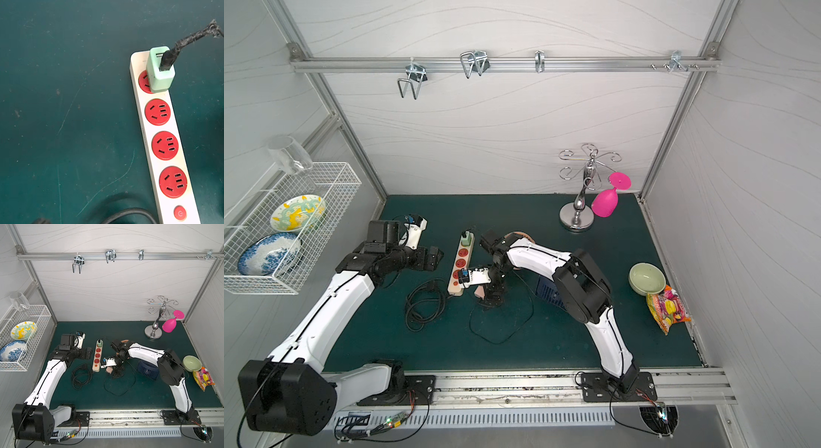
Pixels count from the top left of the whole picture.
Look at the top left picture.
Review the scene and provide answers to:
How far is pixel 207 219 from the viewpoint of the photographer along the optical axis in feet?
0.771

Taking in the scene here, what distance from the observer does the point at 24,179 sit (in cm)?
27.1

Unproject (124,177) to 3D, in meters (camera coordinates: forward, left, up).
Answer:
(0.261, -0.018, -0.084)

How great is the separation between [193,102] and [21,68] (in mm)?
270

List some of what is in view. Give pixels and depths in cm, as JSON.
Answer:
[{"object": "mint plug", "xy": [160, 71], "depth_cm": 22.6}]

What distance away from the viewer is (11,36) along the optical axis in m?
0.340

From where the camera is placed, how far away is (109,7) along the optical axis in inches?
13.77

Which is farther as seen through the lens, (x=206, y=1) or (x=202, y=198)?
(x=206, y=1)

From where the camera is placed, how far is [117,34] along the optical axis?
13.10 inches

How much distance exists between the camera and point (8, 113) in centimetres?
30.2

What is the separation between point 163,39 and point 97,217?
0.278m

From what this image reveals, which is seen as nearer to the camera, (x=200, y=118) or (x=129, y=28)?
(x=200, y=118)

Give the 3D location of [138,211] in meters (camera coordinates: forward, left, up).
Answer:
(0.221, -0.032, -0.112)

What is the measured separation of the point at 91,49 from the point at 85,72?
0.039 m

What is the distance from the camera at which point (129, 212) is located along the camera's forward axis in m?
0.222

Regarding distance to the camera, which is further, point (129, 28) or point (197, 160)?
point (129, 28)

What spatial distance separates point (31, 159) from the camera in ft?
0.915

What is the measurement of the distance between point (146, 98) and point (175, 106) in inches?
2.15
